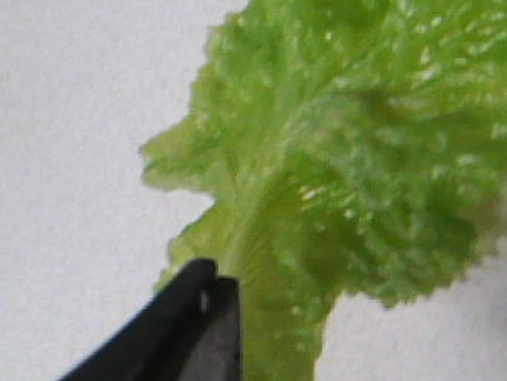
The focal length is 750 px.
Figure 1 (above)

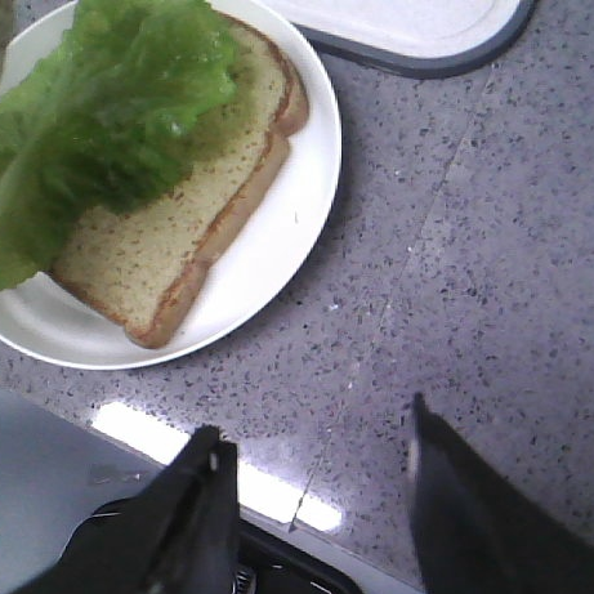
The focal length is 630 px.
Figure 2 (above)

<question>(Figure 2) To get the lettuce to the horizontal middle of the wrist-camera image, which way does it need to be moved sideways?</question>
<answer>Right.</answer>
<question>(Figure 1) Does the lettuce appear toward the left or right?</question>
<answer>Right.</answer>
